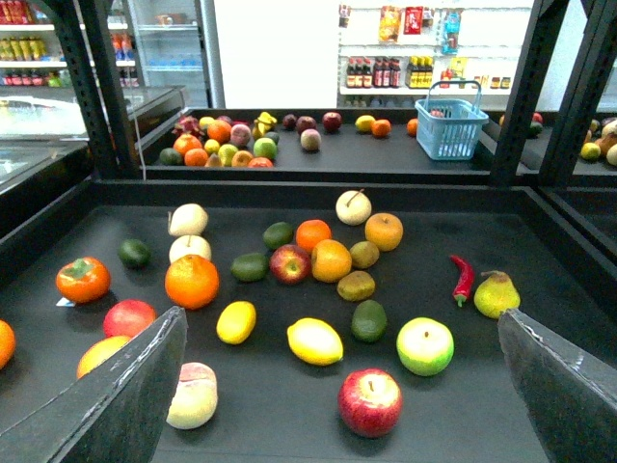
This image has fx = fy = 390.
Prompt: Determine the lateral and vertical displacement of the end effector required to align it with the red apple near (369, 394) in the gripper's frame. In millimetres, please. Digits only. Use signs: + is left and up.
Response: (-69, -353)

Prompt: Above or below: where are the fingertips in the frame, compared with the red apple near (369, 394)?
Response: above

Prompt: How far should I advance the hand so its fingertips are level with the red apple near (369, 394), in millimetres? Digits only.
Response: 248

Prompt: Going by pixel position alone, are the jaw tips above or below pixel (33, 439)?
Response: above

